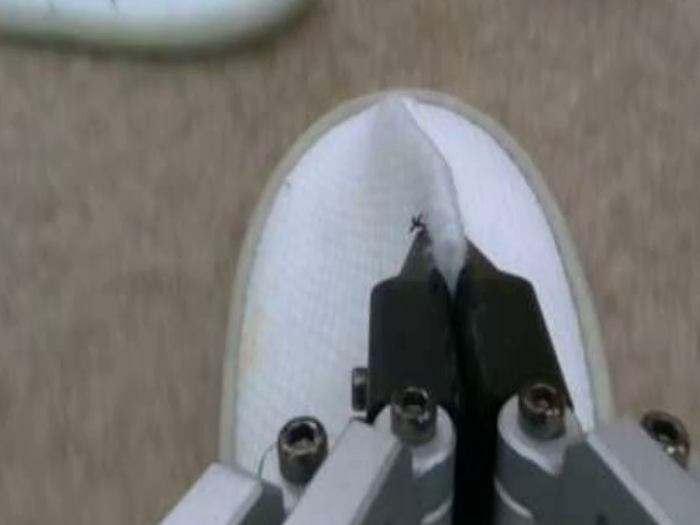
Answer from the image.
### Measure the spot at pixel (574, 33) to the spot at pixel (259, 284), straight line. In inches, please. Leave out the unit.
9

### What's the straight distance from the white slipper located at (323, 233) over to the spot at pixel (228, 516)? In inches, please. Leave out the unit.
4

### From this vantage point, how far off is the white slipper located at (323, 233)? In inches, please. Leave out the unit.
7

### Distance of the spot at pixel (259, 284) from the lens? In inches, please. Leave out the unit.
7

